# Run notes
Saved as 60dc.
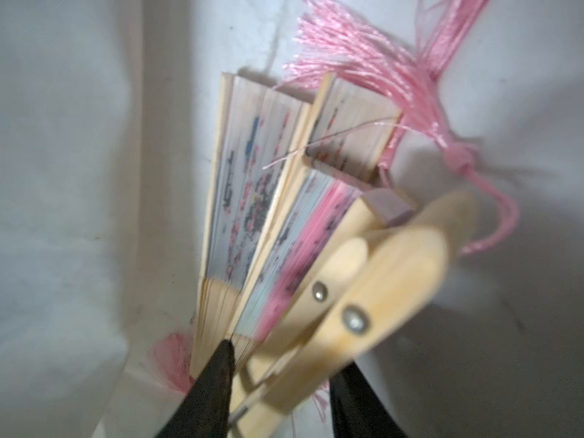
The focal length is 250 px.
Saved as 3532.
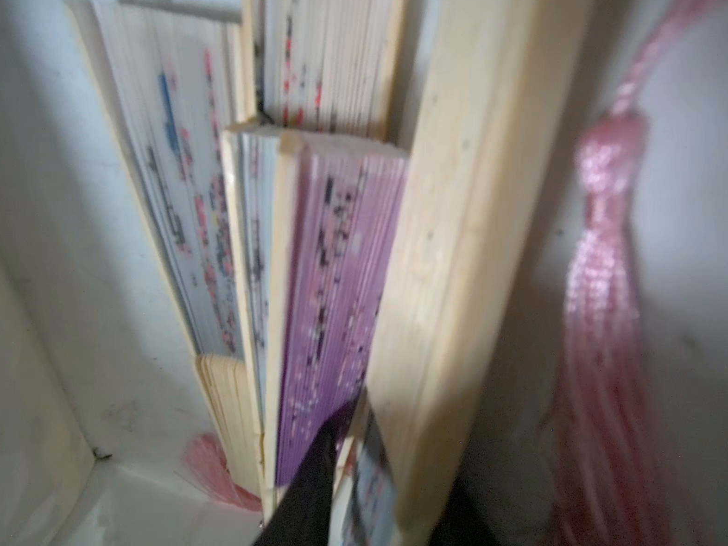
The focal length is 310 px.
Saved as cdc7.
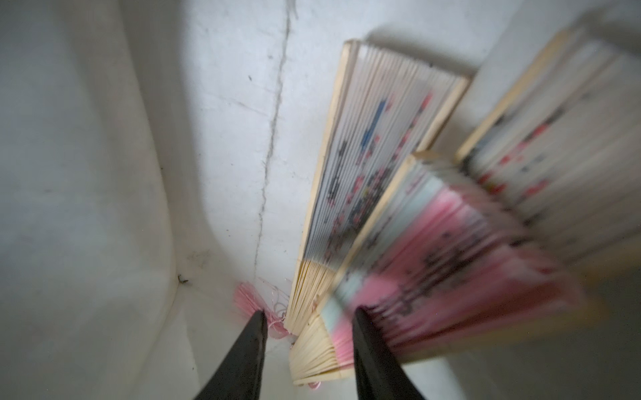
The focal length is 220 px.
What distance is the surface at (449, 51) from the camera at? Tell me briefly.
About 6.3 cm.
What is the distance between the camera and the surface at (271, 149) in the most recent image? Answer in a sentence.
That's 10.0 cm.
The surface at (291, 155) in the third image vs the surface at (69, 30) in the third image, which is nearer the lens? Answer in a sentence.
The surface at (69, 30) in the third image sits closer.
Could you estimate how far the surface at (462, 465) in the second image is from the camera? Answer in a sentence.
The camera is 8.7 cm from the surface at (462, 465) in the second image.
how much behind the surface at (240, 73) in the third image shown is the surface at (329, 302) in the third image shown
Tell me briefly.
Roughly 2.7 cm.
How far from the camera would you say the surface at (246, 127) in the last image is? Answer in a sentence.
That's 9.6 cm.
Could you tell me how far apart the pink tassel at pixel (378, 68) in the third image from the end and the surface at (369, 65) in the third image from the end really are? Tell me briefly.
About 0.3 cm apart.
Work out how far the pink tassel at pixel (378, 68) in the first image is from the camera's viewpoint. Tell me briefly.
Estimated at 7.7 cm.
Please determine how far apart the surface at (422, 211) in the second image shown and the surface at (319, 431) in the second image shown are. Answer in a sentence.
I get 6.7 cm.
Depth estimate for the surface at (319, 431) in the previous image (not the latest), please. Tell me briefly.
About 9.0 cm from the camera.
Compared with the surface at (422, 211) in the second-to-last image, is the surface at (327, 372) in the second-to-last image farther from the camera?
yes
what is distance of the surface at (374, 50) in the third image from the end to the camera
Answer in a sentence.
The depth is 7.7 cm.
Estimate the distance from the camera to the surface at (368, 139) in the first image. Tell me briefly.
Roughly 8.3 cm.
